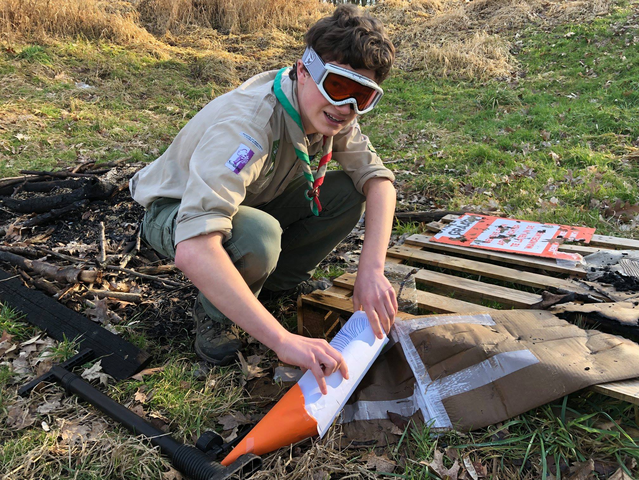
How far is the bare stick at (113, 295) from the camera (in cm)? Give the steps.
Edge pixels: (86, 293), (142, 298)
Physical span ~ 38.3 cm
Span in the image = sqrt((142 - 86)**2 + (298 - 293)**2) = 56 px
Focal length ~ 440 px
Depth = focal length * physical span / span in the image = 440 * 38.3 / 56 = 300.9 cm
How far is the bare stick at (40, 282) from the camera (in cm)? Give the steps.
Edge pixels: (19, 271), (58, 292)
Physical span ~ 30.3 cm
Span in the image = sqrt((58 - 19)**2 + (292 - 271)**2) = 44 px
Depth = focal length * physical span / span in the image = 440 * 30.3 / 44 = 303.0 cm
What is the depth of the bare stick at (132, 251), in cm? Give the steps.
Edge pixels: (141, 226), (119, 266)
Physical span ~ 35.7 cm
Span in the image = sqrt((141 - 119)**2 + (266 - 226)**2) = 46 px
Depth = focal length * physical span / span in the image = 440 * 35.7 / 46 = 341.5 cm
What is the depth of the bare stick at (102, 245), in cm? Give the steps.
Edge pixels: (102, 221), (102, 264)
Physical span ~ 33.6 cm
Span in the image = 264 - 221 = 43 px
Depth = focal length * physical span / span in the image = 440 * 33.6 / 43 = 343.8 cm
